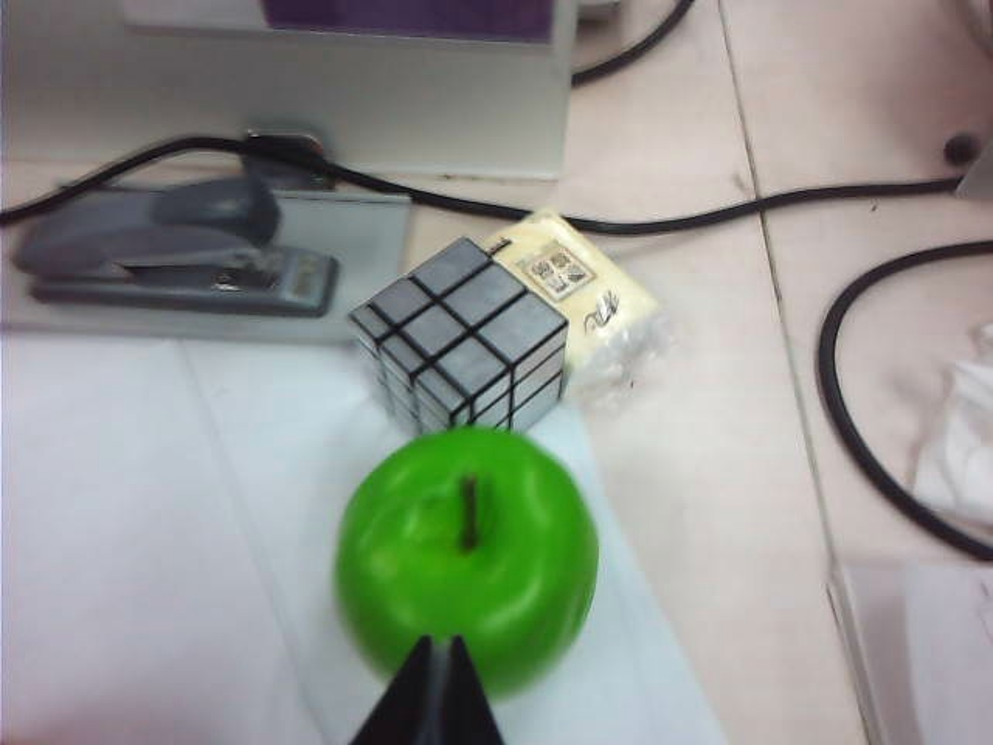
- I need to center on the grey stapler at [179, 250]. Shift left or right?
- left
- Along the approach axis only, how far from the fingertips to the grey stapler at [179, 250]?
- 21.1 cm
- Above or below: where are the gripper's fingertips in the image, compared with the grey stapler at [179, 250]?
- below
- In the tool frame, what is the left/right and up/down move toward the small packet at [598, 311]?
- 4.3 cm to the right and 4.8 cm down
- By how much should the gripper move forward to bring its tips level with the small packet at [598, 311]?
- 19.7 cm
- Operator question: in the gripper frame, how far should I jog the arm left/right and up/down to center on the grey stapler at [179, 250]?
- 13.0 cm to the left and 2.9 cm down
